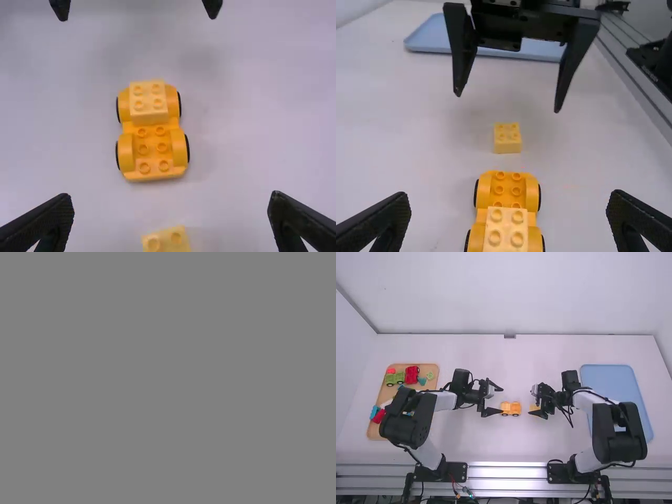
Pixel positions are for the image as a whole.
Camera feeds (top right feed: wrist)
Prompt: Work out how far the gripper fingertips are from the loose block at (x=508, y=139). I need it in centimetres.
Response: about 15.4 cm

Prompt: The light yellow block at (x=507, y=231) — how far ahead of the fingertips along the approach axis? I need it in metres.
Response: about 0.031 m

